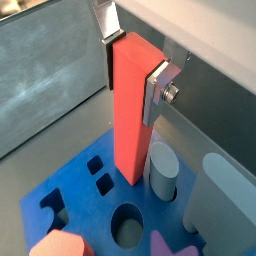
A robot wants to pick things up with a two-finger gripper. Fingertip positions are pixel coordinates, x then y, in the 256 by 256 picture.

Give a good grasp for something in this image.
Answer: [[140, 192], [184, 161]]

